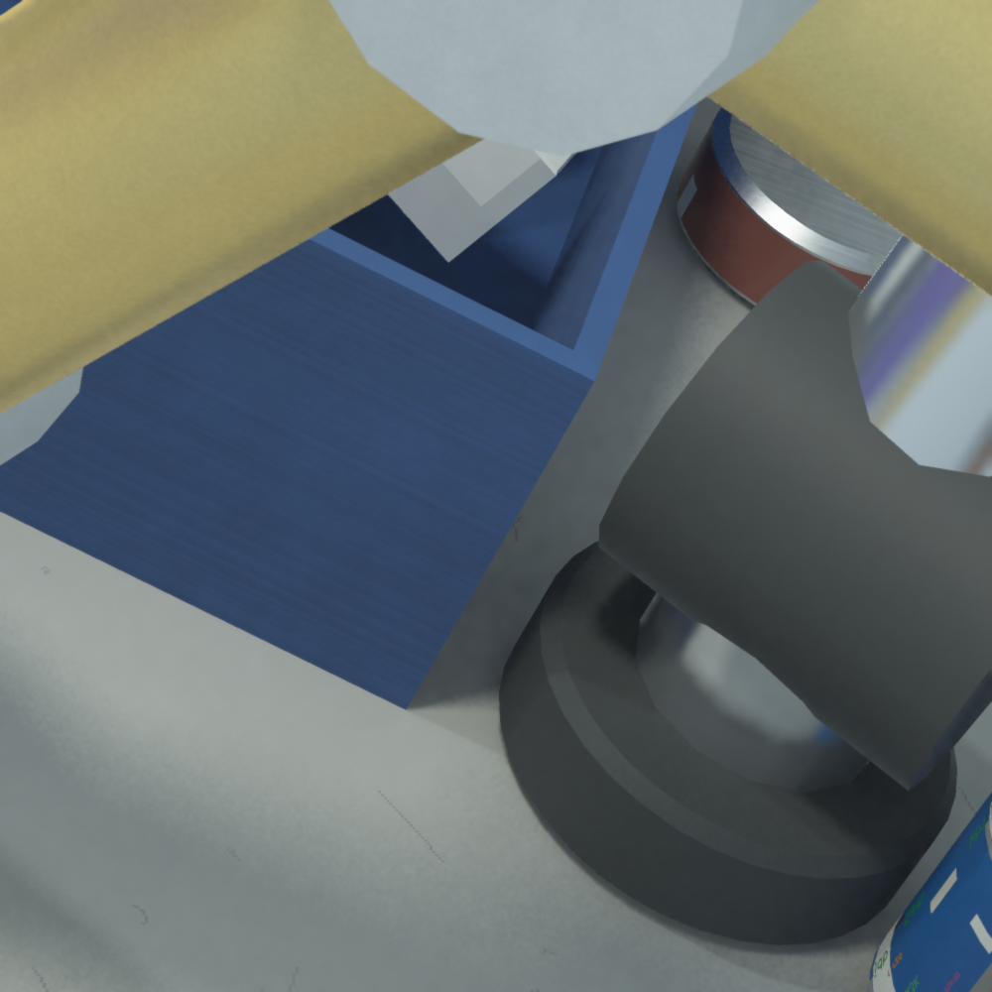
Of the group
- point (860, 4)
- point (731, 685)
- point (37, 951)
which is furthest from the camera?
point (731, 685)

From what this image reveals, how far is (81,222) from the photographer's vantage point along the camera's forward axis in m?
0.678

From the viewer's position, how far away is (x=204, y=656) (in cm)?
95.8

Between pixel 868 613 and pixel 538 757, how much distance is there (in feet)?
0.346

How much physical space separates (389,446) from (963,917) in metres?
0.180

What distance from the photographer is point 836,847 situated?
949mm

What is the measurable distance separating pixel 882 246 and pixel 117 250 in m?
0.506

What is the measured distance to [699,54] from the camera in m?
0.578

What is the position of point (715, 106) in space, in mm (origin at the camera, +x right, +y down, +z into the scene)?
(71, -127, 1235)

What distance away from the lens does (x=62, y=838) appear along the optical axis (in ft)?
2.939

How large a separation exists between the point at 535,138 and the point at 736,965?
0.400 meters

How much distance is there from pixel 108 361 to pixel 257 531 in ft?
0.191

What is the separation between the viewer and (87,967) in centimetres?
87.1

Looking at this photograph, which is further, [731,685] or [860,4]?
[731,685]

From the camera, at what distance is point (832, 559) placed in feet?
2.950

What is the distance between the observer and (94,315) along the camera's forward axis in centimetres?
69.8

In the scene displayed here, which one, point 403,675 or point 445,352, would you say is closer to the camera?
point 445,352

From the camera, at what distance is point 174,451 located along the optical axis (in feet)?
3.089

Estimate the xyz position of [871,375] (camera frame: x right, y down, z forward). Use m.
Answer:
(0.090, -0.029, 0.906)

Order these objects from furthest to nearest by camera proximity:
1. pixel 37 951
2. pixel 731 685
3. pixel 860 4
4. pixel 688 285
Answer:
pixel 688 285, pixel 731 685, pixel 37 951, pixel 860 4

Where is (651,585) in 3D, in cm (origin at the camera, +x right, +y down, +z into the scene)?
(3.9, 2.2, 94.7)

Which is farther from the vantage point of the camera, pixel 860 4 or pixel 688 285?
pixel 688 285

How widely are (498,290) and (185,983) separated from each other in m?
0.299
